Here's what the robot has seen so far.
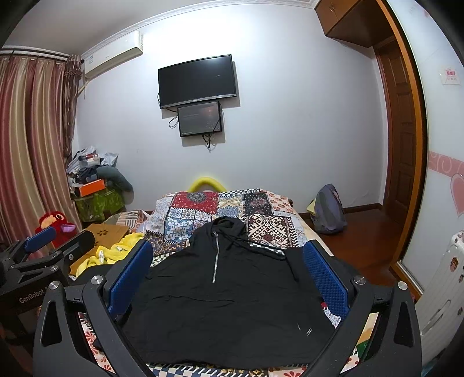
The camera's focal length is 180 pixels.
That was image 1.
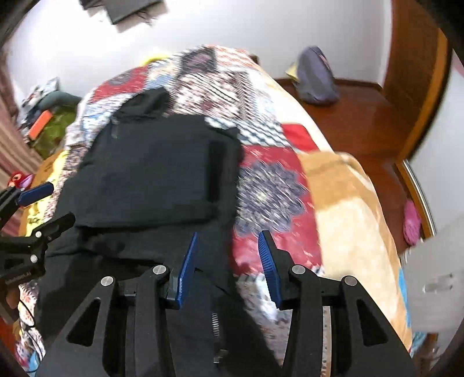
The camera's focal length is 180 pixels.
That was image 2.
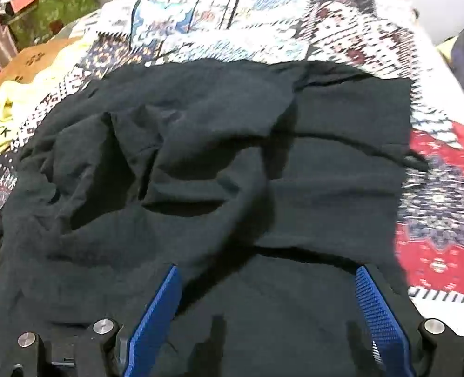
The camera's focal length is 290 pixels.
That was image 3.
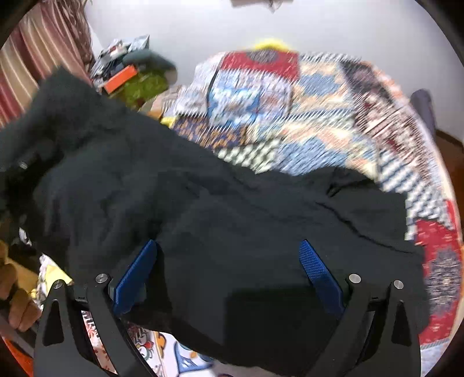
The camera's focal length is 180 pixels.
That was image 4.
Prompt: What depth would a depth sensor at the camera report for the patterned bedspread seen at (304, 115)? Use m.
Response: 0.37 meters

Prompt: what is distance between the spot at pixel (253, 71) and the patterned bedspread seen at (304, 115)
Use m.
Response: 0.21 meters

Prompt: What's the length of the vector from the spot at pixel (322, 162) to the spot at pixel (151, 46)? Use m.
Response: 1.78 meters

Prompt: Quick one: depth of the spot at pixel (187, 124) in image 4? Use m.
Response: 0.48 meters

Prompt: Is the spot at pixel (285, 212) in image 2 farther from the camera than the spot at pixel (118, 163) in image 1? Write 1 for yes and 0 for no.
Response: 0

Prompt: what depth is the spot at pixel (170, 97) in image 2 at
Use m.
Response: 0.41 meters

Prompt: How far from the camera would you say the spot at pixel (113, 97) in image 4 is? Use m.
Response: 1.18 meters

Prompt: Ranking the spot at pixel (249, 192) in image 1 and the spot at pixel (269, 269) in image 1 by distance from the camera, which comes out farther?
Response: the spot at pixel (249, 192) in image 1

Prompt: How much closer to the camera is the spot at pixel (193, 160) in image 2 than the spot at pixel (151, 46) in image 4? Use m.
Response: 0.90 meters

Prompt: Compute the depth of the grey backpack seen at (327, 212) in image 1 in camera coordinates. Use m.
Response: 1.46 meters

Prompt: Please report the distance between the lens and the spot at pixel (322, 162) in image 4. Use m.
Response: 0.23 meters

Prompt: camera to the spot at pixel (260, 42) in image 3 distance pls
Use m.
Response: 0.38 meters

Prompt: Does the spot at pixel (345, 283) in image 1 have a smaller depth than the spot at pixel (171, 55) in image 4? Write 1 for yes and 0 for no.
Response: 1

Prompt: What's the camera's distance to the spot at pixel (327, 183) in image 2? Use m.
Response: 0.22 meters

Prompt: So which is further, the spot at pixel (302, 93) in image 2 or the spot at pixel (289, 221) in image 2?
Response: the spot at pixel (302, 93) in image 2

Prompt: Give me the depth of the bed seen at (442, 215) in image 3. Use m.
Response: 0.23 meters

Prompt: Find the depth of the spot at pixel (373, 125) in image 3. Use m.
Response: 0.26 meters

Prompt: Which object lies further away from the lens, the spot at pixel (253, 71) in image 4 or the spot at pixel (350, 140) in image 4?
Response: the spot at pixel (253, 71) in image 4

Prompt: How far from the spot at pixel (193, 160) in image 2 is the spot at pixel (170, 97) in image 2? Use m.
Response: 0.29 meters

